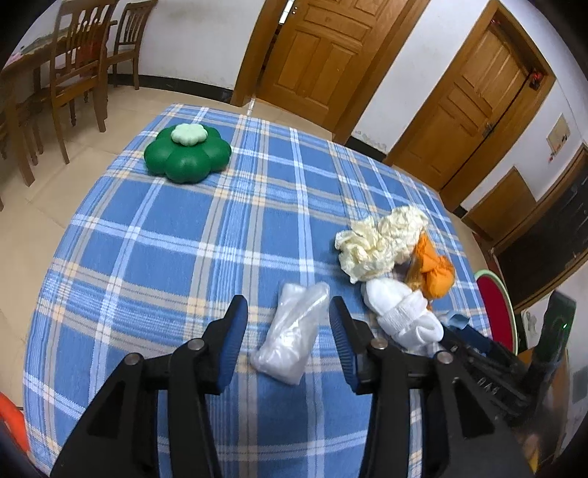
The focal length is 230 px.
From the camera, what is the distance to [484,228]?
189.5 cm

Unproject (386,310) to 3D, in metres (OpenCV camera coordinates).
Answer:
(0.081, 0.057, 0.176)

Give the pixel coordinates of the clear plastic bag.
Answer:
[294, 331]

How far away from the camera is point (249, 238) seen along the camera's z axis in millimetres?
194

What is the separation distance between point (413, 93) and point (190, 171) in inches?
68.23

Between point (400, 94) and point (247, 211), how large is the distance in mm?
1681

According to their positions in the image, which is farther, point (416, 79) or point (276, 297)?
point (416, 79)

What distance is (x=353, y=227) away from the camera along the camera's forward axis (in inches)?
8.10

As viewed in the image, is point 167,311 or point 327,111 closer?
point 167,311

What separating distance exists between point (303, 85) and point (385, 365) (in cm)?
203.5

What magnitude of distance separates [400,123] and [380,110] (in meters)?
0.194

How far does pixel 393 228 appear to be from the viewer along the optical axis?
0.695 feet

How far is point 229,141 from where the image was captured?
0.887 feet

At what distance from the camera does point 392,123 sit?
4.696 feet

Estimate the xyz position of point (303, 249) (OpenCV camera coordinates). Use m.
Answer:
(0.011, 0.006, 0.207)

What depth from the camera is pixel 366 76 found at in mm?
1277

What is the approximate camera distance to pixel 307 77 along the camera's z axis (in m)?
1.503

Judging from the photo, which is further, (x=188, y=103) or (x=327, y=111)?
(x=327, y=111)
